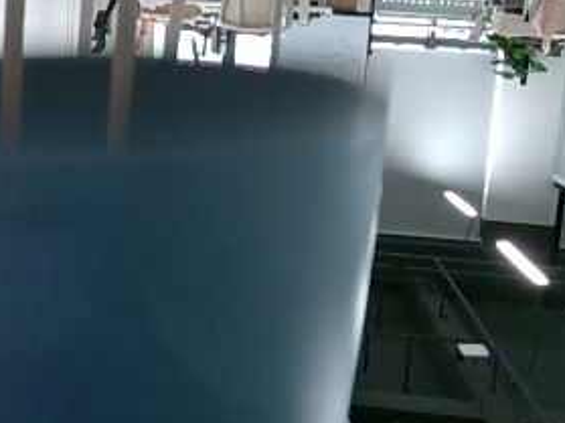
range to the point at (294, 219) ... 90 mm
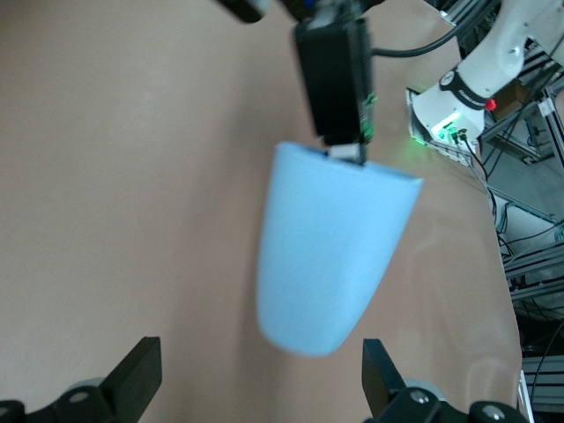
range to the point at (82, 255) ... 431 mm
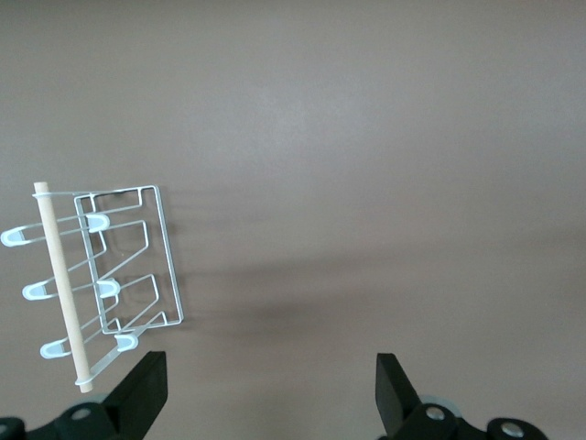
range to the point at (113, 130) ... 543 mm
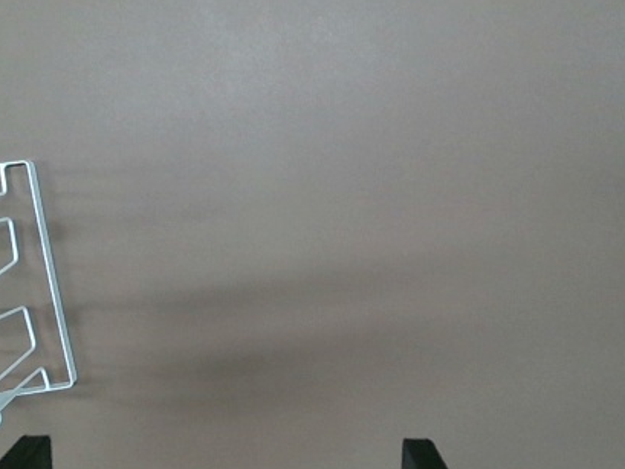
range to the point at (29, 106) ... 530 mm
